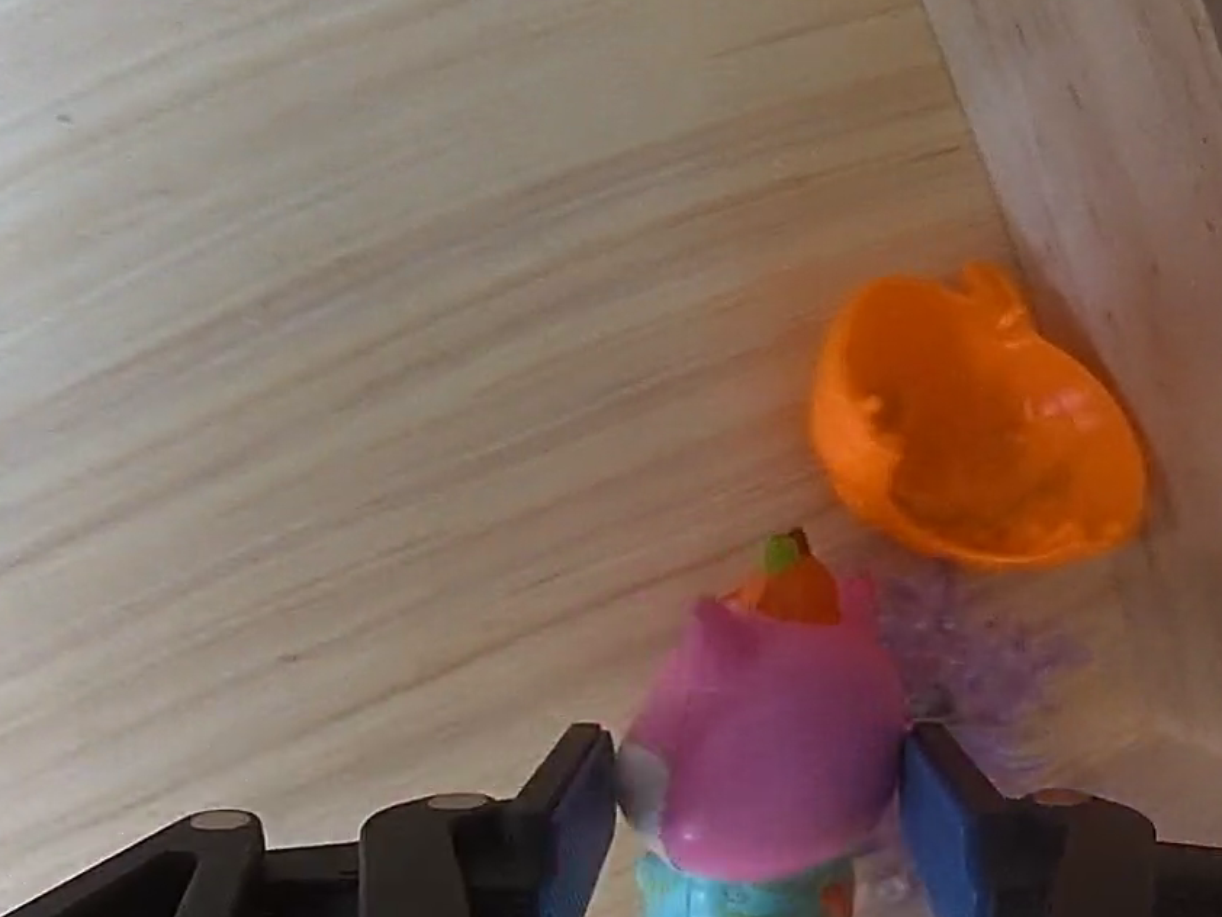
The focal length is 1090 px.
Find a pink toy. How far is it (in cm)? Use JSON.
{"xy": [762, 742], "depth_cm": 12.1}
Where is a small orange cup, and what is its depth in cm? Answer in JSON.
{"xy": [964, 434], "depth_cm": 17.7}
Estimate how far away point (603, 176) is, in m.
0.171
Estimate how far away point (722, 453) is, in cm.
18.0
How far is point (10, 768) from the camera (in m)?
0.150
